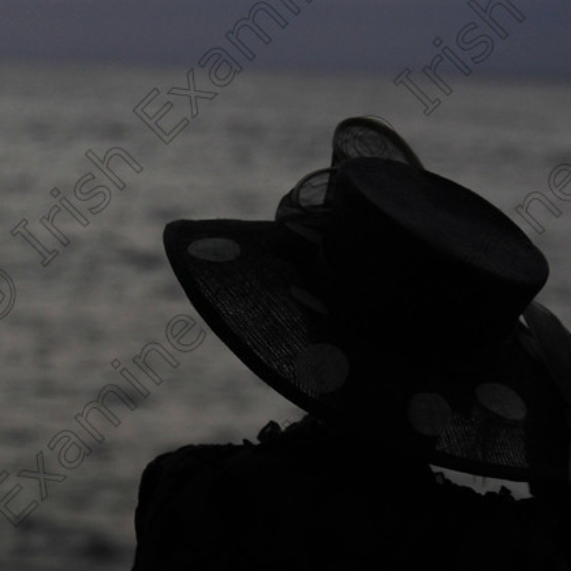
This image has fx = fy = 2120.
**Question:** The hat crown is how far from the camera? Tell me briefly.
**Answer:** The estimated depth of the hat crown from the camera is 1.73 metres.

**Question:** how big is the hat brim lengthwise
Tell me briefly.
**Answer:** Taking its longest dimension, the hat brim measures about 0.38 metres.

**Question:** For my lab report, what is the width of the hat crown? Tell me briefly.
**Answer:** From the image, the width of the hat crown is estimated at 0.18 metres.

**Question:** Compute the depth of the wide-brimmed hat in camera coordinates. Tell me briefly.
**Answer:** The z-distance from the camera to the wide-brimmed hat is 1.74 metres.

